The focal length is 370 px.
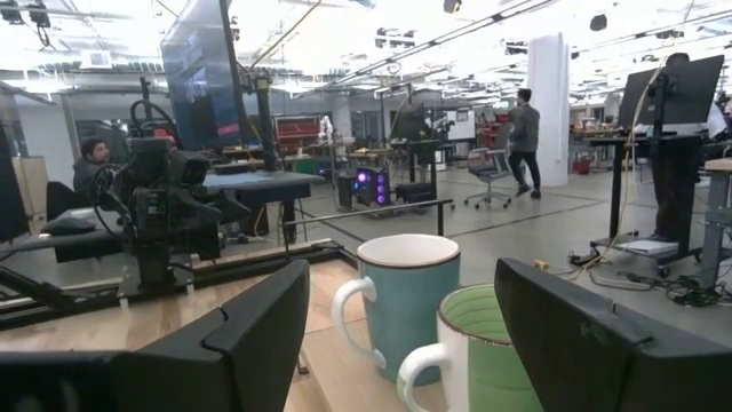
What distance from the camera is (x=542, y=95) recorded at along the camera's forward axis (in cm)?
485.1

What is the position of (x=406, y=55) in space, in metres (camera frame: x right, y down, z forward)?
(0.568, -2.182, 5.348)

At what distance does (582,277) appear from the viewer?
102.21 inches

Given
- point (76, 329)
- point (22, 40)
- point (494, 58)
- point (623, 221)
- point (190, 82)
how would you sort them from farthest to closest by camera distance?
point (494, 58)
point (22, 40)
point (623, 221)
point (190, 82)
point (76, 329)

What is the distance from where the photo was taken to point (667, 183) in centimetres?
272.5

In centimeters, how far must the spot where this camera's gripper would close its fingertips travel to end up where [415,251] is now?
23.8

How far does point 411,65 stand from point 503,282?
5761mm

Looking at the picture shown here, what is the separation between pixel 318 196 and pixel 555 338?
571.8cm

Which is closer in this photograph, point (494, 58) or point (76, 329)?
point (76, 329)

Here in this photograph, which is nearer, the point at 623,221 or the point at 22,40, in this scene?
the point at 623,221

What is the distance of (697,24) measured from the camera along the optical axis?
460.9 cm

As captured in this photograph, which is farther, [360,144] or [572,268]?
[360,144]

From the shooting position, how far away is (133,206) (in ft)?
1.989

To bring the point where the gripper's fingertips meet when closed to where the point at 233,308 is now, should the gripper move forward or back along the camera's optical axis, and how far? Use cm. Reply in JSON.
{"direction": "back", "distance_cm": 3.7}

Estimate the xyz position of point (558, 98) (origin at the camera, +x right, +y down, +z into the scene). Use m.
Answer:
(2.446, -1.380, 4.723)

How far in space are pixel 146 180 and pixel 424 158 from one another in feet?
14.828

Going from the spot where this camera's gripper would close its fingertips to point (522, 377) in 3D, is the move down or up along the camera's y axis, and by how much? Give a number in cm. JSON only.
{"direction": "down", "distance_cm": 8.0}

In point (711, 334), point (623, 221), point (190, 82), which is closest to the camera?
point (190, 82)

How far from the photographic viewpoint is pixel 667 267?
2.589 meters

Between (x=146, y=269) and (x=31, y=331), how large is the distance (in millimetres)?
173

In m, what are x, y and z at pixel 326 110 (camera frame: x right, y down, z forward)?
(-0.603, -1.432, 5.520)

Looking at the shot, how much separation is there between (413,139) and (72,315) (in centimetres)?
454.5

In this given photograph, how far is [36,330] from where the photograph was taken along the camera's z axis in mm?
568

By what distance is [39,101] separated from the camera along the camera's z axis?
14.266 feet

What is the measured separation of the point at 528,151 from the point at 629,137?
6.818 ft

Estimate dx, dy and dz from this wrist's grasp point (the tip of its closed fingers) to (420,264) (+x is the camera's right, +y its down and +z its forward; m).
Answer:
(0.034, 0.030, 0.201)

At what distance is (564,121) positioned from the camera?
479.1 cm
